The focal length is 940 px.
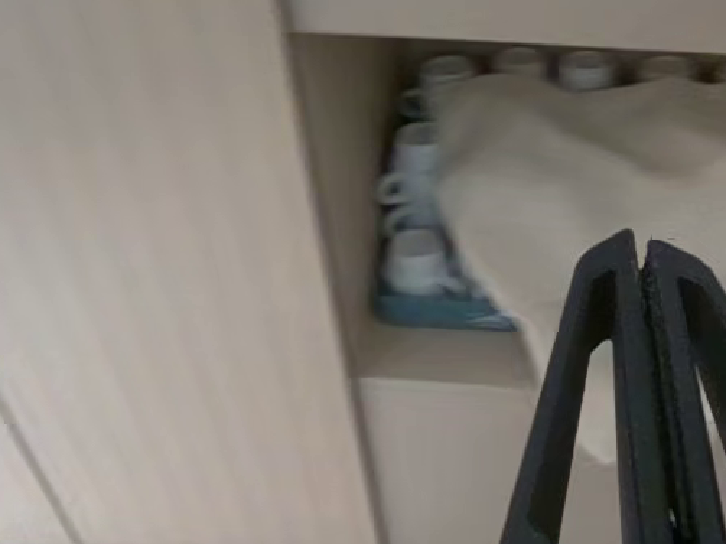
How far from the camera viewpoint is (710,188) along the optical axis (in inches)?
34.57

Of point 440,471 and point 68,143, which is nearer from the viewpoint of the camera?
point 68,143

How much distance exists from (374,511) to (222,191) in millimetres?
462

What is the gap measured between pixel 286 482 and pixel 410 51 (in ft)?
1.684

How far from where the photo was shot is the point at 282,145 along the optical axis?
2.669ft

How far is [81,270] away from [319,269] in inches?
9.20

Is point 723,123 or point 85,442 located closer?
point 723,123

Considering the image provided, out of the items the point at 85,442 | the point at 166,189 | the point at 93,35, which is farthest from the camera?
the point at 85,442

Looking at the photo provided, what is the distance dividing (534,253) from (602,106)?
178 millimetres

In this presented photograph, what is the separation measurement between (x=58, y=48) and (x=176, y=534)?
0.667 m

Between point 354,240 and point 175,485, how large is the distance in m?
0.410

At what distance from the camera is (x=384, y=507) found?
113.5 centimetres

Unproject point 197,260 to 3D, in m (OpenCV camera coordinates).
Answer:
(-0.147, -0.010, 0.920)

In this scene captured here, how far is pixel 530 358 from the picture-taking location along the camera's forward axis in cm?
96.2

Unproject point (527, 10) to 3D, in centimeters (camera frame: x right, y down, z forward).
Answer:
(12.2, -19.3, 69.1)

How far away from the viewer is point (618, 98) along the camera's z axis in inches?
38.43

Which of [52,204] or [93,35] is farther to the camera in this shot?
[52,204]

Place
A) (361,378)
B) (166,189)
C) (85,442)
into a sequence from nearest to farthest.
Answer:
(166,189), (361,378), (85,442)

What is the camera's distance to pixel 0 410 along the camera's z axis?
114.4cm

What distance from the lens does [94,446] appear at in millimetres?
1151

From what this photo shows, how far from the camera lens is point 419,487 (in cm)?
109.6

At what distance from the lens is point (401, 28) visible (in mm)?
726

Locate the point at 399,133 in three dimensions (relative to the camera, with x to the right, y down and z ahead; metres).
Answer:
(0.043, -0.150, 1.040)
